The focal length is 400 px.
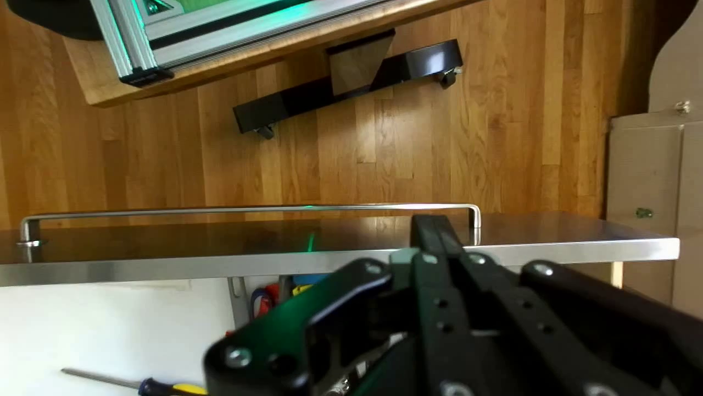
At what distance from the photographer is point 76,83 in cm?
116.0

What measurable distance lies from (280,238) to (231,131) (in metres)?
0.84

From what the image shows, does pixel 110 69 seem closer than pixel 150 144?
Yes

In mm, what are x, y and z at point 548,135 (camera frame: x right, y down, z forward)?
(594, -197, 1231)

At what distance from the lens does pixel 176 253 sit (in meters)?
0.37

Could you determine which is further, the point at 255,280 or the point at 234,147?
the point at 234,147

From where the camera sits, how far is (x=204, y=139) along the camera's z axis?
1182 mm

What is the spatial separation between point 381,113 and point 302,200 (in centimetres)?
35.1

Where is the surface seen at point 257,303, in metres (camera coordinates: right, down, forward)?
(-0.121, 0.130, 0.506)

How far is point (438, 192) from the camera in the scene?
48.36 inches

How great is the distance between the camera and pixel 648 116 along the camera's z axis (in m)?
1.07

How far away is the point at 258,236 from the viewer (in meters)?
0.44

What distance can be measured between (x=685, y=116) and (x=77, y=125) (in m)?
1.60

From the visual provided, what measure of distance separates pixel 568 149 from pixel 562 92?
0.17 metres

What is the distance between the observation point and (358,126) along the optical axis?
1.20m

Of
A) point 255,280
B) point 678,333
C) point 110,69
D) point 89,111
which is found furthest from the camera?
point 89,111

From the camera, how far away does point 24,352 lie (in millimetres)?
513

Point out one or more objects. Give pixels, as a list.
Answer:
- bar handle [263,208]
